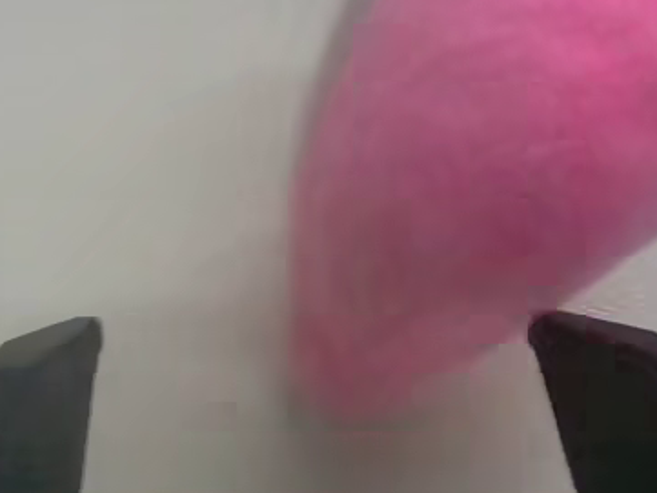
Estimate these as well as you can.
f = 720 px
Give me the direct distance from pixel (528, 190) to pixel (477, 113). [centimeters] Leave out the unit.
1.0
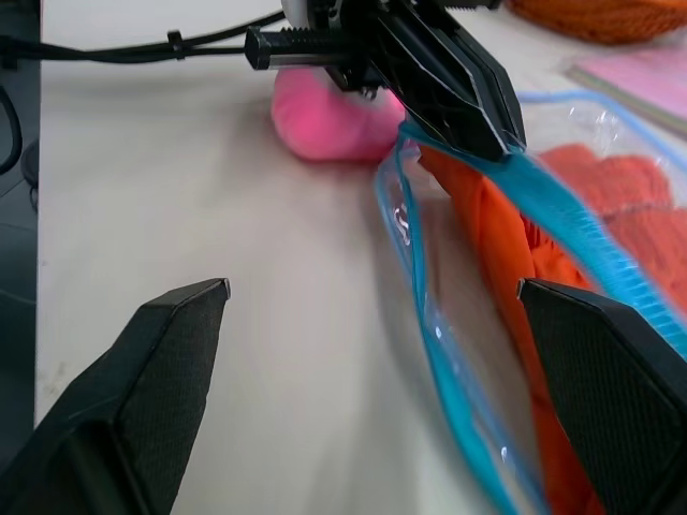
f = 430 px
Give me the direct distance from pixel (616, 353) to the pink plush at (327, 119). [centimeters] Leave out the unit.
17.7
